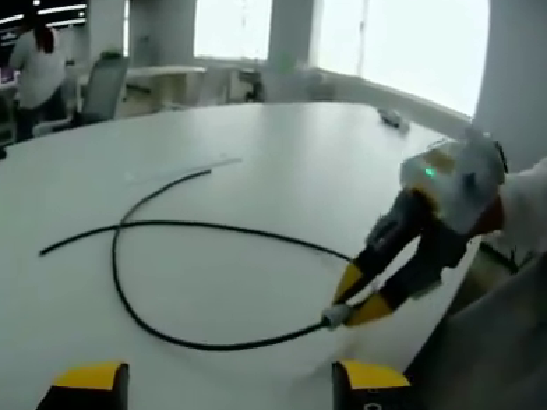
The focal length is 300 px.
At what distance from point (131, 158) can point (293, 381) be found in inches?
25.11

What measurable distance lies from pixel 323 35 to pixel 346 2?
0.461 meters

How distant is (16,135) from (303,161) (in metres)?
2.372

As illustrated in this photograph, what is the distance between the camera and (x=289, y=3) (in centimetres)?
264.6

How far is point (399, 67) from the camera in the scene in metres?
2.205

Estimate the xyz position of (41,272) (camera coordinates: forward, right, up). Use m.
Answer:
(0.308, -0.320, -0.089)

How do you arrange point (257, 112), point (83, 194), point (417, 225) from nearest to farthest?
point (417, 225), point (83, 194), point (257, 112)

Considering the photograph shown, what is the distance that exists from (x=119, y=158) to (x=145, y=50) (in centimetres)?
576.7

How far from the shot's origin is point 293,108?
147.4 centimetres

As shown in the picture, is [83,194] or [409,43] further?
[409,43]

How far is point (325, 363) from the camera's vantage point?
27.9 centimetres

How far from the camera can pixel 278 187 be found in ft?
2.047

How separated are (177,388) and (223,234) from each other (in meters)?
0.259

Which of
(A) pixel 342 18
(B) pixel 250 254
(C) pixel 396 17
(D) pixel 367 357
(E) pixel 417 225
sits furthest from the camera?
(A) pixel 342 18

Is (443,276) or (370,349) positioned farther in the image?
(443,276)

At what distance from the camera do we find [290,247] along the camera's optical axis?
17.64 inches

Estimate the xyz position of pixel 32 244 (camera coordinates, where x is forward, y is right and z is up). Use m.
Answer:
(0.350, -0.379, -0.056)

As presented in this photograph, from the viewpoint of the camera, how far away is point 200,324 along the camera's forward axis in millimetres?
300

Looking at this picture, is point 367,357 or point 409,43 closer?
point 367,357

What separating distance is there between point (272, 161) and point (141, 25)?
6109mm

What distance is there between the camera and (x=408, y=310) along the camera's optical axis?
0.361m

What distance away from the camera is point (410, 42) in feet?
6.684

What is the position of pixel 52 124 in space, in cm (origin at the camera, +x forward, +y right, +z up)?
(120.6, -114.8, 46.5)
